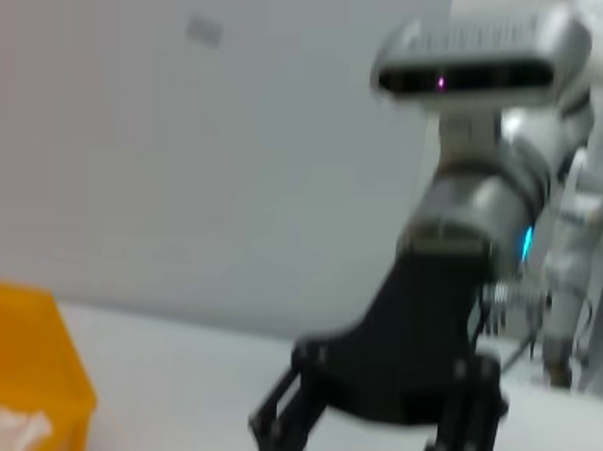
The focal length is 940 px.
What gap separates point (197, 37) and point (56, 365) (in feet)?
1.188

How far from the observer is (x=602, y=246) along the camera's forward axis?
207.0 centimetres

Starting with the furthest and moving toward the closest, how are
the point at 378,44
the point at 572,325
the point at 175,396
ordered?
1. the point at 572,325
2. the point at 378,44
3. the point at 175,396

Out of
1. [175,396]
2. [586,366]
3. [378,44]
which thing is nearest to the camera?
[175,396]

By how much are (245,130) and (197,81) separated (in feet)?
0.191

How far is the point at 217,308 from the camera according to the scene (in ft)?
2.795

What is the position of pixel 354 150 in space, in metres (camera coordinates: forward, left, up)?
(0.813, -0.046, 0.065)

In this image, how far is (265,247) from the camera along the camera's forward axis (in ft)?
2.742

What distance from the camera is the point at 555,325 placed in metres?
1.870

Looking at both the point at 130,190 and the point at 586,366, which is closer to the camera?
the point at 130,190

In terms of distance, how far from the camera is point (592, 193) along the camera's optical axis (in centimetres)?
186.7

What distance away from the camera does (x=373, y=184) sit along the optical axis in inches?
32.29

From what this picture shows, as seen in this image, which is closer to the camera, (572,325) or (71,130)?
(71,130)

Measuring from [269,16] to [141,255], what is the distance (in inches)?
9.44

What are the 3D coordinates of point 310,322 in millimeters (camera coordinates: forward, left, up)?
(854, -8, -88)

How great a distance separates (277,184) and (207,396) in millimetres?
209

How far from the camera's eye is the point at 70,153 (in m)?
0.819

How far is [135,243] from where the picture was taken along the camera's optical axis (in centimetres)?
83.8

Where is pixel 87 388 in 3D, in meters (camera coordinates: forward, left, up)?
(0.525, 0.119, -0.091)

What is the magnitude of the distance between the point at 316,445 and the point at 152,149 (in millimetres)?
308

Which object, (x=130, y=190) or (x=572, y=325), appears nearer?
(x=130, y=190)

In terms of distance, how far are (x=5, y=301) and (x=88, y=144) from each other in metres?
0.321

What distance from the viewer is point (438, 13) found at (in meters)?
0.787
